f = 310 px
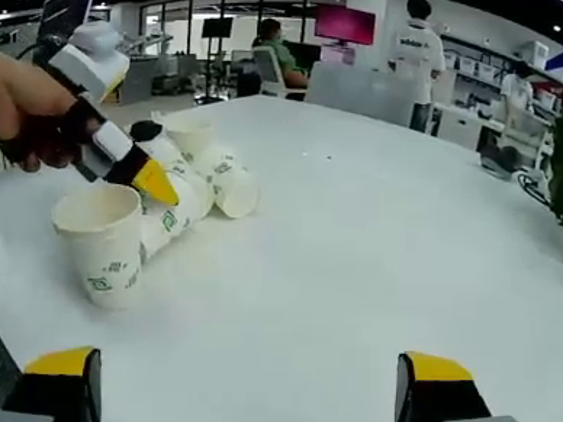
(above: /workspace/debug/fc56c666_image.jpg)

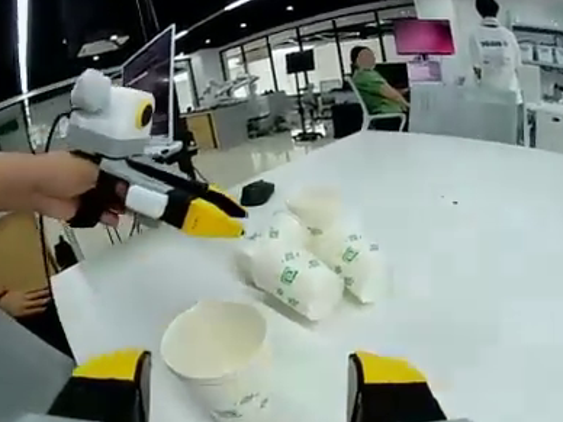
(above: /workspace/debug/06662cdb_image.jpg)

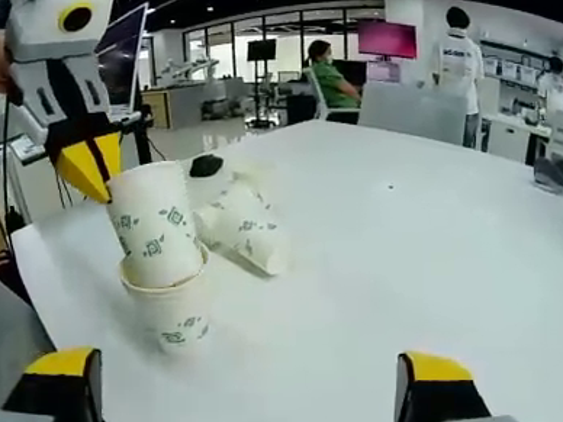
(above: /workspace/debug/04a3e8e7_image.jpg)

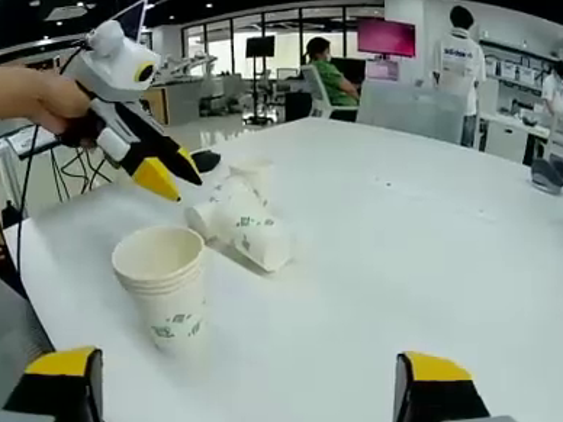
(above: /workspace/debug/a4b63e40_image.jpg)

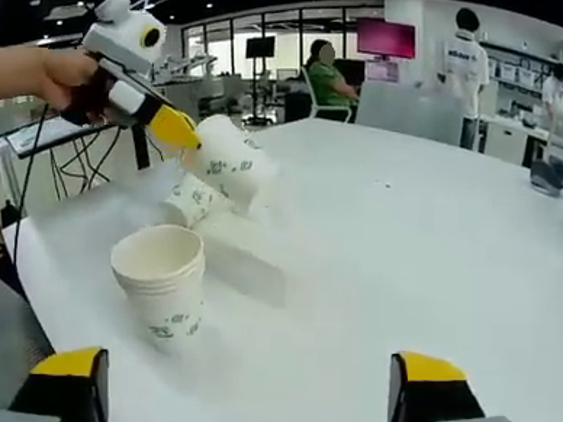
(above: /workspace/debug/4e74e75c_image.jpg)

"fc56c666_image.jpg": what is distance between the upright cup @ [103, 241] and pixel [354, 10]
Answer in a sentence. As the crow flies, the upright cup @ [103, 241] to pixel [354, 10] is 305.6 cm.
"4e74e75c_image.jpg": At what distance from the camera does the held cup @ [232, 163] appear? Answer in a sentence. The picture puts the held cup @ [232, 163] at a depth of 26.3 cm.
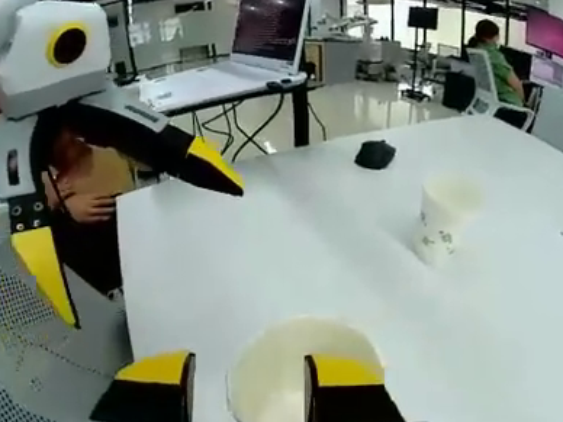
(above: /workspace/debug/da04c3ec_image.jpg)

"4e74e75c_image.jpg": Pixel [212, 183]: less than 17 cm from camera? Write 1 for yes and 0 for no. 0
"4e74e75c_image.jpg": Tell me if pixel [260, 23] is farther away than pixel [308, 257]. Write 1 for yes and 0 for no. 1
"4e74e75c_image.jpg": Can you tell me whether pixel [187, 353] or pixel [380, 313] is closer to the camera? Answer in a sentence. Measured from the camera, the closer of pixel [187, 353] and pixel [380, 313] is pixel [187, 353].
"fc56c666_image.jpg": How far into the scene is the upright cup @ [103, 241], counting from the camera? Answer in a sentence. Along the camera's viewing axis, the upright cup @ [103, 241] is 18.8 cm out.
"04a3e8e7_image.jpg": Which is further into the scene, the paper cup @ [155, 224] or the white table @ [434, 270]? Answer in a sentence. In terms of distance to the camera, between the paper cup @ [155, 224] and the white table @ [434, 270] the larger belongs to the white table.
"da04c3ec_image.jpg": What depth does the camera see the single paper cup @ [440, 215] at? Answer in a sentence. The distance from the camera to the single paper cup @ [440, 215] is 28.8 cm.
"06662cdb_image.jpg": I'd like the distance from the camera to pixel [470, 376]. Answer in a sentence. As far as I can tell, pixel [470, 376] is 20.4 cm from the camera.
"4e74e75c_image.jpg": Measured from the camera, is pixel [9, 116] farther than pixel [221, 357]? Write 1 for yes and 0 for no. 1
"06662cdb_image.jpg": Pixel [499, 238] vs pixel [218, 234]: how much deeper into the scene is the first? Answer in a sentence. Seen from the camera, pixel [499, 238] lies further off than pixel [218, 234] by about 14.2 cm.
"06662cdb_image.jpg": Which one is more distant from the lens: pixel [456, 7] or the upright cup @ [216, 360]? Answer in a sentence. Comparing how far pixel [456, 7] and the upright cup @ [216, 360] are from the camera, the farther is pixel [456, 7].
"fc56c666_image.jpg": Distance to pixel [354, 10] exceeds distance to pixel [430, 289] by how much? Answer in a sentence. The difference in camera distance, pixel [354, 10] minus pixel [430, 289], is 210.9 cm.
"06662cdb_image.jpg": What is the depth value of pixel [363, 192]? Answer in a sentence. Pixel [363, 192] has a depth from the camera of 62.5 cm.
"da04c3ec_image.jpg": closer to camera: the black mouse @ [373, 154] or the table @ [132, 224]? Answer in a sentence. In the comparison between the black mouse @ [373, 154] and the table @ [132, 224], the closer to the camera is the table.
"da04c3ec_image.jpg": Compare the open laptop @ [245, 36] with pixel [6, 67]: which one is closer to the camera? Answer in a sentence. Of the open laptop @ [245, 36] and pixel [6, 67], the lower depth value goes to pixel [6, 67].
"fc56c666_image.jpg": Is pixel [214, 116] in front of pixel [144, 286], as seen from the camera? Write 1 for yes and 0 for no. 0
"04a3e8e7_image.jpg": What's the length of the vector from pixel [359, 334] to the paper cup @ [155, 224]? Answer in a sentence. A string stretched from pixel [359, 334] to the paper cup @ [155, 224] would measure 20.8 cm.
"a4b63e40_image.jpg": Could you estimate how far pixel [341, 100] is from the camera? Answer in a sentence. The camera is separated from pixel [341, 100] by 211.7 cm.
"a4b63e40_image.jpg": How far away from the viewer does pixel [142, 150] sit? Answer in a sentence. The distance between the lens and pixel [142, 150] is 26.9 cm.
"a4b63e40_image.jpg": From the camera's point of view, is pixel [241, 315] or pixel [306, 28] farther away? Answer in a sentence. Between pixel [306, 28] and pixel [241, 315], the one lying at greater depth is pixel [306, 28].
